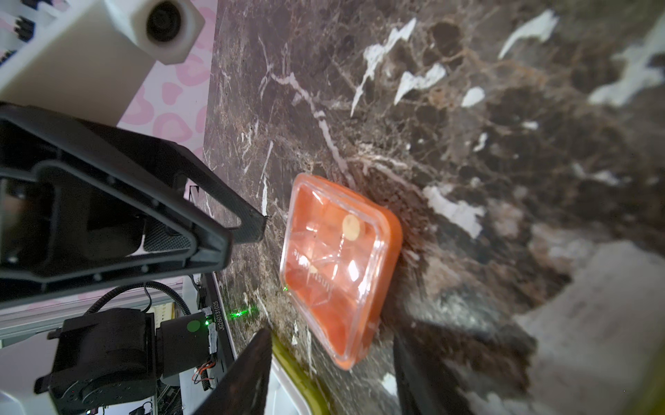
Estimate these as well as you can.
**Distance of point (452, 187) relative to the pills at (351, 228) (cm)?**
approx 4.3 centimeters

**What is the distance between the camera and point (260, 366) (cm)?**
That's 8.2 centimeters.

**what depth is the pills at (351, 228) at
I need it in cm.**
I'd estimate 10.4 centimeters.

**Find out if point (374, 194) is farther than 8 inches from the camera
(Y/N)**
N

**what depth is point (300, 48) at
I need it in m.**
About 0.158 meters.

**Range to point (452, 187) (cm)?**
Its depth is about 8.1 centimeters.

